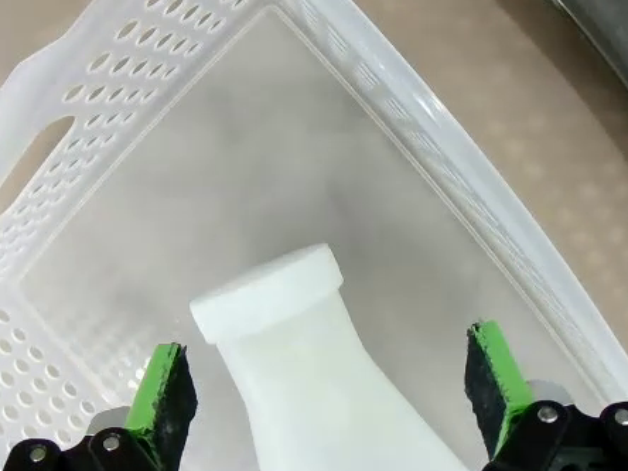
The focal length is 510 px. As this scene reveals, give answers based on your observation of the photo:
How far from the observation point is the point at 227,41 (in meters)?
0.18

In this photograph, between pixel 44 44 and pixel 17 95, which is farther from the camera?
pixel 44 44

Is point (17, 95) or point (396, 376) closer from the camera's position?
point (17, 95)

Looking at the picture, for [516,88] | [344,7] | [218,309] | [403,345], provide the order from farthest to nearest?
[403,345] > [516,88] > [218,309] > [344,7]

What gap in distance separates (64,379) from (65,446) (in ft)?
0.12

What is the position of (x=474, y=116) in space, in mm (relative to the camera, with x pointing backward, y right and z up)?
(-178, 59, 43)

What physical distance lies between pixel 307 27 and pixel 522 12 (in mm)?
80

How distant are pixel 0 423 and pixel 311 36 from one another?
0.20 metres

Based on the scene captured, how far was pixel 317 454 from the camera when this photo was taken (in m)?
0.16

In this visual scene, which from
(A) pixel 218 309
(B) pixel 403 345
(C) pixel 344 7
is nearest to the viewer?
(C) pixel 344 7

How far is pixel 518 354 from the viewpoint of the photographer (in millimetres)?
206

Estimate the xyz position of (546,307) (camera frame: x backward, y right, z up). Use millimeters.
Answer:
(-193, 95, -30)

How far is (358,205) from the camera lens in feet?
0.63

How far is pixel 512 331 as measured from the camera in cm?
20.3

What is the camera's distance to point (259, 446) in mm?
171

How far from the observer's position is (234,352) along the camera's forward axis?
15.7 cm

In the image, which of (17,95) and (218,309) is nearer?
(17,95)

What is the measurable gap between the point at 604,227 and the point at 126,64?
186 mm

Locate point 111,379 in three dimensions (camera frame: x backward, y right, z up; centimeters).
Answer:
(-22.9, -9.8, -7.1)

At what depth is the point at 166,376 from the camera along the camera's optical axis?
0.401 feet

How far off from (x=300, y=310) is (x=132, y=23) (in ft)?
0.31

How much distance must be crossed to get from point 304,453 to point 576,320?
9.6cm

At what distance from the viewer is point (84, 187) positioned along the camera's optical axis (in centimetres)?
19.8
